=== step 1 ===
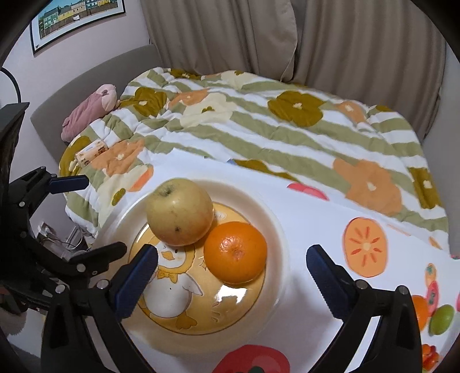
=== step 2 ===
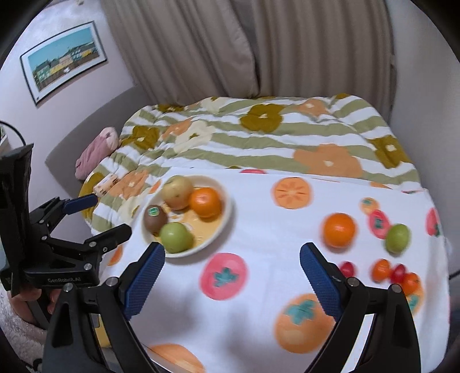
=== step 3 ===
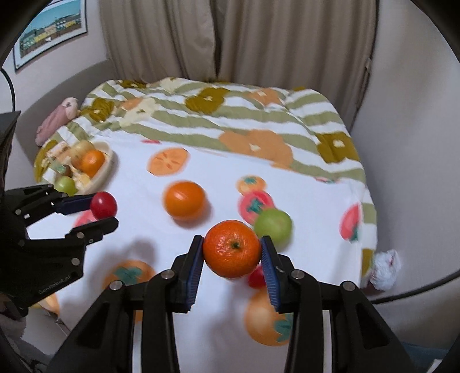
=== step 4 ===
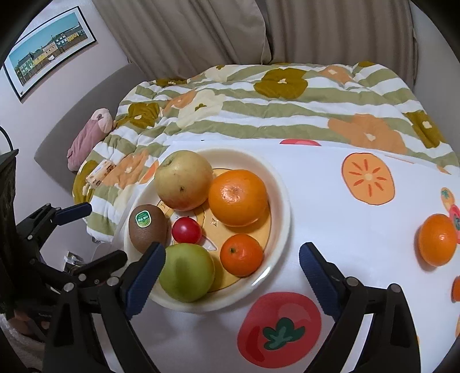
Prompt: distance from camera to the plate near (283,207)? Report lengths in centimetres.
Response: 15.4 cm.

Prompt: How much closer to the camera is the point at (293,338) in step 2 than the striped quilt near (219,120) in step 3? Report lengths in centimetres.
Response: 56.4 cm.

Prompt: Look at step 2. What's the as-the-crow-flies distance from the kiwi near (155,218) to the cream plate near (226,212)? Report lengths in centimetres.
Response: 14.4 cm.

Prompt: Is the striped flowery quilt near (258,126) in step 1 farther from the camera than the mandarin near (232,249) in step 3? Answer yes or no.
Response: Yes.

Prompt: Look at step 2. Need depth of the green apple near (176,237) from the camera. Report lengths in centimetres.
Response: 27.4 cm.

